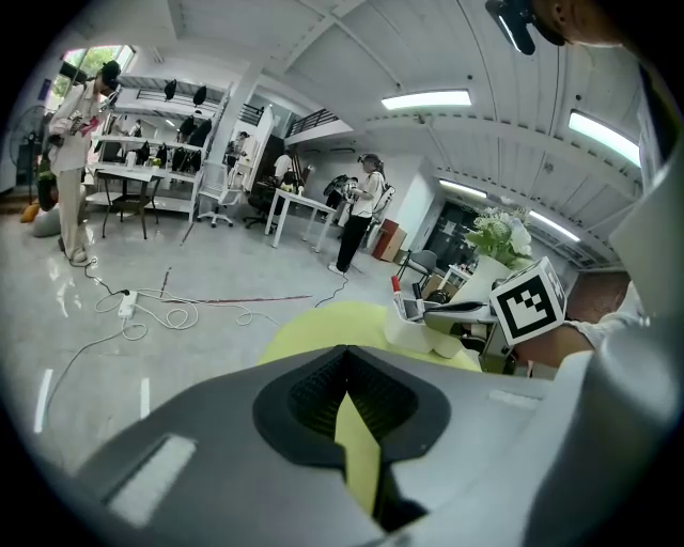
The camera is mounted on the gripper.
**What's the z-distance of the surface at (397, 202) from the camera?**
approx. 3.61 metres

**please estimate depth for the surface at (398, 293)**
approx. 0.34 metres

**For my depth test, please say which of the surface at (413, 145) and the surface at (263, 331) is the farther object.**
the surface at (413, 145)

**Given the surface at (414, 260) and the surface at (229, 293), return the one closer to the camera.**
the surface at (229, 293)

**Report the depth value at the surface at (383, 146).**
approx. 3.51 metres

